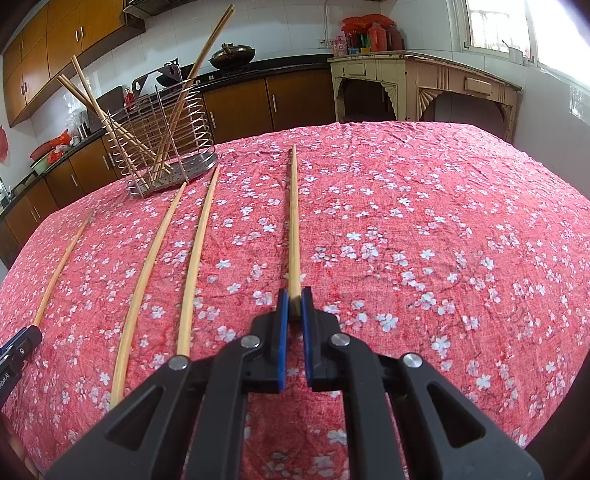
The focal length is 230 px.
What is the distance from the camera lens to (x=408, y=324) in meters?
0.111

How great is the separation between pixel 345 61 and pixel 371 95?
0.468 meters

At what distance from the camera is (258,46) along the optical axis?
1.348 meters

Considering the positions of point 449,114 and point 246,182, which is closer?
point 246,182

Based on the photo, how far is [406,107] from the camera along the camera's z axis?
612 millimetres

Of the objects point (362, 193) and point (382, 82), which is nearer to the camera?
point (362, 193)

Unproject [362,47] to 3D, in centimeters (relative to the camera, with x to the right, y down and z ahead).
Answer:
(55.1, -156.1, 135.0)

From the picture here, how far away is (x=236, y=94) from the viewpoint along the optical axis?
113.9 cm

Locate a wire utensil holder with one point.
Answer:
[159,143]

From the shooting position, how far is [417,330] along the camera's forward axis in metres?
0.107

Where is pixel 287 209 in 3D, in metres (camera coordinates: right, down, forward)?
(-0.007, -0.027, 0.203)

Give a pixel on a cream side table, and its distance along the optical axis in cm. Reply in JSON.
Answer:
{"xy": [428, 87], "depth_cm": 56.1}

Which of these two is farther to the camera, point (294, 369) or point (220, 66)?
point (220, 66)

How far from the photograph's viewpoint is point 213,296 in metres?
0.141

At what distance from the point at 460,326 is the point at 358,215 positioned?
116 millimetres

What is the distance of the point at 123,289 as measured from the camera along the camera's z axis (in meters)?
0.151

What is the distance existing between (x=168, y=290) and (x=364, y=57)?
3.340ft

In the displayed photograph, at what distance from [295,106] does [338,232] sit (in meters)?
1.359

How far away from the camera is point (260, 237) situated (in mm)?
178
